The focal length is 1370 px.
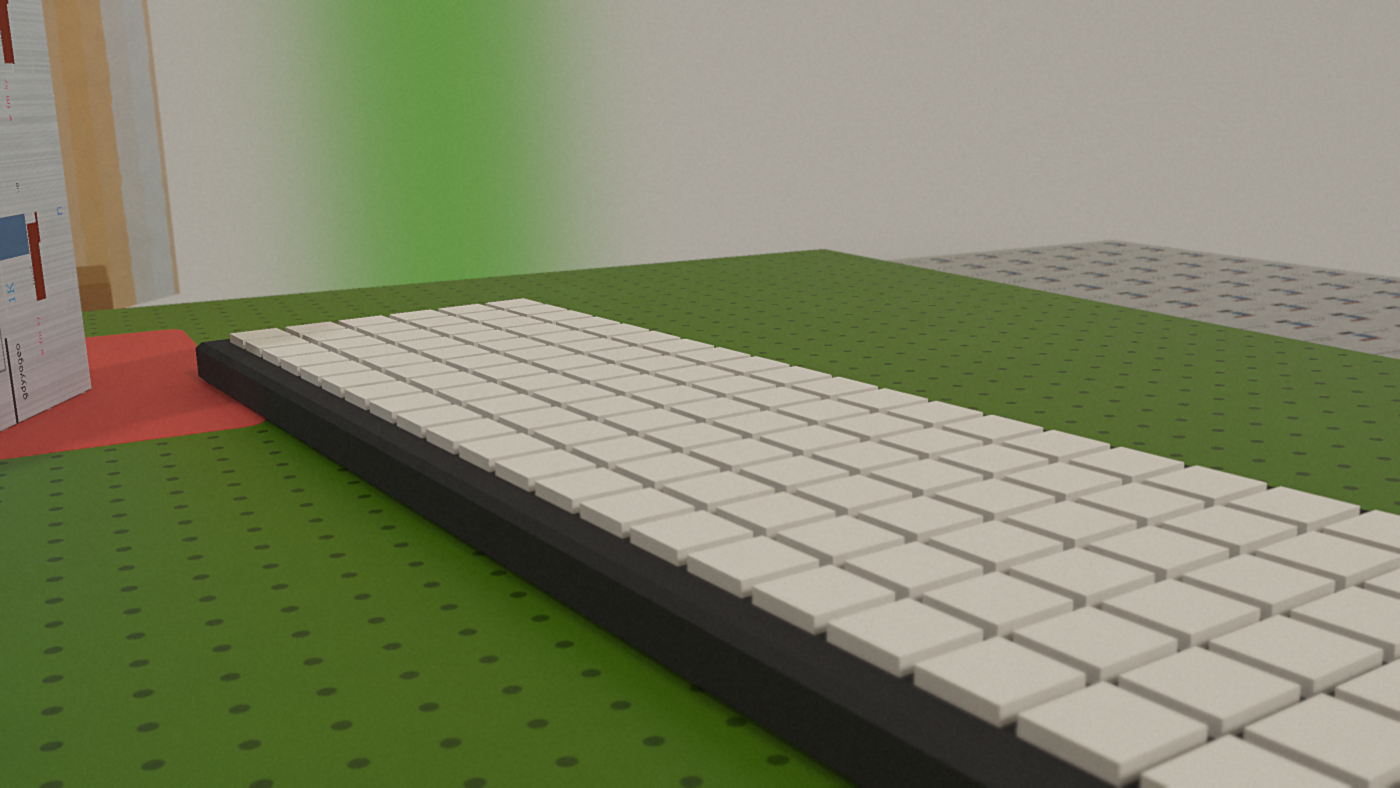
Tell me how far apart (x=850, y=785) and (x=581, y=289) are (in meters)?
0.493

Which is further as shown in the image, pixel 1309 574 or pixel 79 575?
pixel 79 575

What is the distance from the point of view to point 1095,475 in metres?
0.273

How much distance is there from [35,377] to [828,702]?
0.331 m

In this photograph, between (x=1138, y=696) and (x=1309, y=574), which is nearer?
(x=1138, y=696)

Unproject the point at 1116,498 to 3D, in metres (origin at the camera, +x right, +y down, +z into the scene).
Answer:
(0.078, 0.020, 0.258)

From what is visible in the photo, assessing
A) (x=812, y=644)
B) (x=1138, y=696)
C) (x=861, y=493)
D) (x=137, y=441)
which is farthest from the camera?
(x=137, y=441)

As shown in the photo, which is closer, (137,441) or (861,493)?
(861,493)

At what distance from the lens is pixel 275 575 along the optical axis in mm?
280

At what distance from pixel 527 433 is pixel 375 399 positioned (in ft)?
0.193

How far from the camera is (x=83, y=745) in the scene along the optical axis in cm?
20.9

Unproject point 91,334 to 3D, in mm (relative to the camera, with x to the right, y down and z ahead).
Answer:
(-256, -25, 577)

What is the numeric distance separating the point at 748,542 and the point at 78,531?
16.7cm

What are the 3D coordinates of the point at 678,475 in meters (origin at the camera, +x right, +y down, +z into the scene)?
(-0.004, 0.017, 0.282)

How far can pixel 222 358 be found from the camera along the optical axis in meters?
0.445

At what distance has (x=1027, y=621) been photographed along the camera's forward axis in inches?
8.02

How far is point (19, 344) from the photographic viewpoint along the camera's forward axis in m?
0.418

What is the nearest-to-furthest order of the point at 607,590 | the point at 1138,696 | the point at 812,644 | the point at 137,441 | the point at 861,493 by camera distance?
1. the point at 1138,696
2. the point at 812,644
3. the point at 607,590
4. the point at 861,493
5. the point at 137,441

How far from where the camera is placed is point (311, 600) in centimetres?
26.6

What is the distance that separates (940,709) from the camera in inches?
7.11

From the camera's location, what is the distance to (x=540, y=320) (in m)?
0.481

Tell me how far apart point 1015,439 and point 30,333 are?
0.304 m

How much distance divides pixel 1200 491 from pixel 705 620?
0.106 meters
